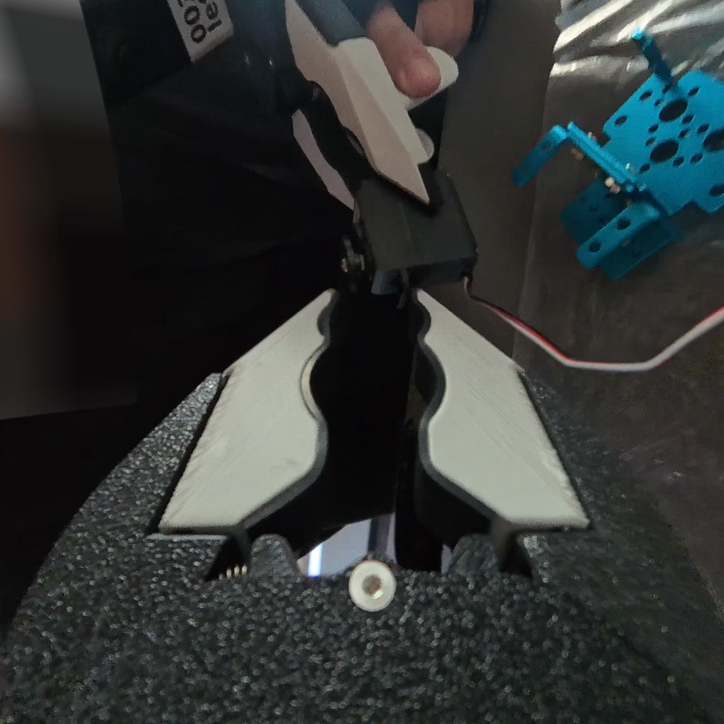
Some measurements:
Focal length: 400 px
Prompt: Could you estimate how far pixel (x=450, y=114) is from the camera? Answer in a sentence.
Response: I'd say 24.5 centimetres.

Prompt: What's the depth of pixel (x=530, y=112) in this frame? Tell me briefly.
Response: Maybe 18.7 centimetres.

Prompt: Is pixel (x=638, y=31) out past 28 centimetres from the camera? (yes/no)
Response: No

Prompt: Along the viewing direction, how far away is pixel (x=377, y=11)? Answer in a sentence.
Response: Pixel (x=377, y=11) sits about 14.3 centimetres away.

